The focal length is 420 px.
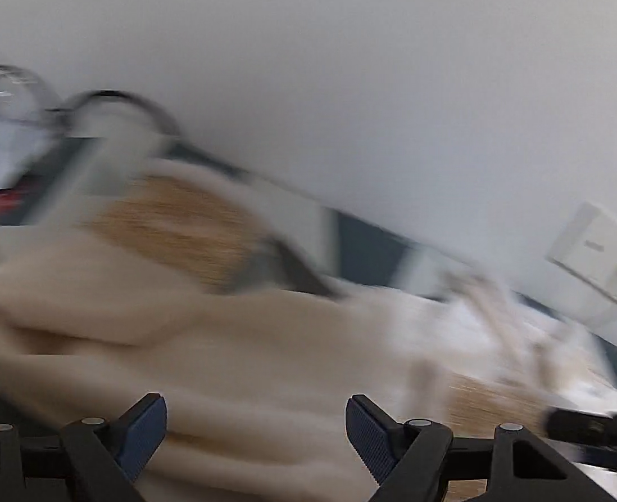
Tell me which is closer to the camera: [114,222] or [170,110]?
[114,222]

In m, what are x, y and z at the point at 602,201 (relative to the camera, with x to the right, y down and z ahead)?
(0.365, -0.073, 0.424)

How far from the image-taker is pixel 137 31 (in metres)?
0.352

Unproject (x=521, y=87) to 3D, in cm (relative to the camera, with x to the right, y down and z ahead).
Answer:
(21.9, -17.0, 36.5)

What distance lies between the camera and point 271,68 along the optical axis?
37.7cm

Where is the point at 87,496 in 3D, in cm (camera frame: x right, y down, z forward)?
(-3.9, 4.3, 5.8)

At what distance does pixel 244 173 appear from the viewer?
43.0 cm

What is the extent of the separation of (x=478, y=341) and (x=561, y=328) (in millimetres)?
170

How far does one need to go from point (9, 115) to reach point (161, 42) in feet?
0.653

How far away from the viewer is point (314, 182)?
44.0 centimetres

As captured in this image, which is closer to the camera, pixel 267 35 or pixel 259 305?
pixel 259 305

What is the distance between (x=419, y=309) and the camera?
33.6cm

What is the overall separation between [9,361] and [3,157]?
255 millimetres

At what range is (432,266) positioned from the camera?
0.442m

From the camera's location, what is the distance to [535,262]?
1.574 feet

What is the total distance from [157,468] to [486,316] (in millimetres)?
304

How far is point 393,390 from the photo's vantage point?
0.244 m

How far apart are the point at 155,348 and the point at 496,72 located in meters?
0.388

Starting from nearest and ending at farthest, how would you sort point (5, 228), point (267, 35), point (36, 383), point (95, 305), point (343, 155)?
1. point (36, 383)
2. point (95, 305)
3. point (5, 228)
4. point (267, 35)
5. point (343, 155)

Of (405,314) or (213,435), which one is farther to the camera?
(405,314)

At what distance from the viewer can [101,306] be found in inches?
8.58

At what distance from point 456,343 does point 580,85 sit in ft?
1.022

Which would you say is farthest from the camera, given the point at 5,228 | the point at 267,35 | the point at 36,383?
the point at 267,35
